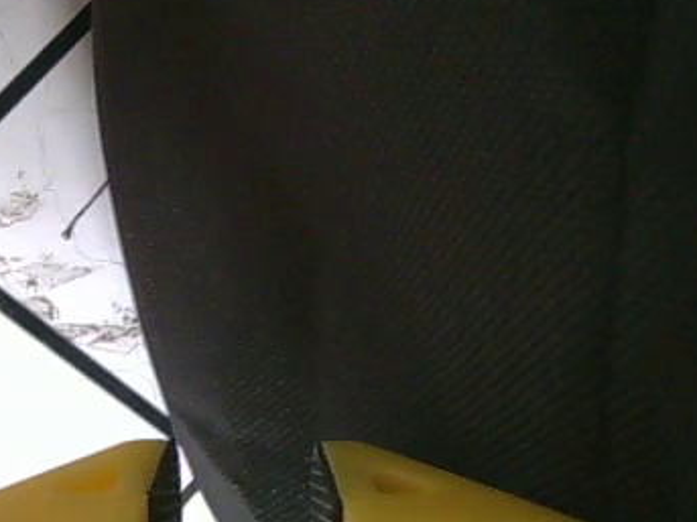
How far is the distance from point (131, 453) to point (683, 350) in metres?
0.05

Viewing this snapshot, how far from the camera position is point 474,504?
0.08m

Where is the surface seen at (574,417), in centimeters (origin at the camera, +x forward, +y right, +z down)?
(7.5, 1.9, 1.3)

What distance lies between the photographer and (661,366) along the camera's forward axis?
0.228ft

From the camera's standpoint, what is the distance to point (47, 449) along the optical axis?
17.2 centimetres

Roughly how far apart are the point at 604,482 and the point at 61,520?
0.05 metres

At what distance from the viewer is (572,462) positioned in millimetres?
77

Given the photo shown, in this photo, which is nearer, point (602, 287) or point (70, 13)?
point (602, 287)

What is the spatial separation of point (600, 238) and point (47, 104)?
0.11m

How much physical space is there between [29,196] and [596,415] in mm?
115

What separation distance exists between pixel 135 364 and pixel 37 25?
3.05 inches

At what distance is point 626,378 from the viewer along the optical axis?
0.235 feet

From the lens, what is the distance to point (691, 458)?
68 millimetres

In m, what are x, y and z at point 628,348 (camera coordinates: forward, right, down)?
(0.071, 0.023, 0.007)

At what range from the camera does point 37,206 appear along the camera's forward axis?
151 millimetres

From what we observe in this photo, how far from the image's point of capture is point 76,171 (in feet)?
0.51

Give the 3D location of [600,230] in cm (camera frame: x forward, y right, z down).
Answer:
(7.3, 2.1, -0.3)

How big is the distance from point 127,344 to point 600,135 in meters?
0.13

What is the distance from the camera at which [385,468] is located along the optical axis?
8.6 cm
